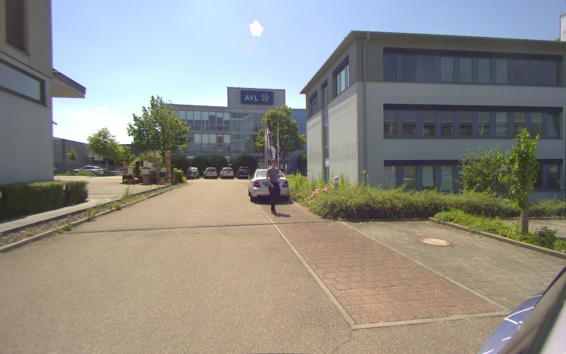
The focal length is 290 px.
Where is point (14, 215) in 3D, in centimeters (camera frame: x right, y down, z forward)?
(-714, 109, 788)

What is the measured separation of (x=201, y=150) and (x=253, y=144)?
9051 mm

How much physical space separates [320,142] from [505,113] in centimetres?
1257

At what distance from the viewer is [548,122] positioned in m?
18.6

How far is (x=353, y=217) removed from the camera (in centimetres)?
859

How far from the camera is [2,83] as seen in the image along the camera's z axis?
11.1 metres

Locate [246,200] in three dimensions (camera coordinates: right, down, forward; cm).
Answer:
(-150, 119, 1335)

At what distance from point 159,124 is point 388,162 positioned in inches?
1213

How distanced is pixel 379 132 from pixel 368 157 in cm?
161

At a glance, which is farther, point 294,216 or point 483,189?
point 483,189

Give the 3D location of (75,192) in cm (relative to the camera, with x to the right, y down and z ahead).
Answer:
(-767, 69, 1102)

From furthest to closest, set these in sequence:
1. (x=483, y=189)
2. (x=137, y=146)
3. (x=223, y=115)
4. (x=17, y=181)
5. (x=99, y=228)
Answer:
(x=223, y=115), (x=137, y=146), (x=483, y=189), (x=17, y=181), (x=99, y=228)

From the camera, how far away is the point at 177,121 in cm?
4039

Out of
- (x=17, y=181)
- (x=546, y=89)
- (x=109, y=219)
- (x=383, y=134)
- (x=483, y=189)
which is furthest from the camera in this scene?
(x=546, y=89)

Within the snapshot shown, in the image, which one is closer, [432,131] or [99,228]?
[99,228]

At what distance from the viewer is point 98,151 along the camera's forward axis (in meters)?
41.8

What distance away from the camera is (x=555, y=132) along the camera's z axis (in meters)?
18.7

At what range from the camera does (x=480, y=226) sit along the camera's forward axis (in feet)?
23.5

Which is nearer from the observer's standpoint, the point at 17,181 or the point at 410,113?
the point at 17,181

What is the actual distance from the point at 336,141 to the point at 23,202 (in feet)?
56.3

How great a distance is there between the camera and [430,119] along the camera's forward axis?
17684 mm

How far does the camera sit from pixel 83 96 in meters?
14.5

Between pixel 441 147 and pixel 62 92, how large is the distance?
20.3m
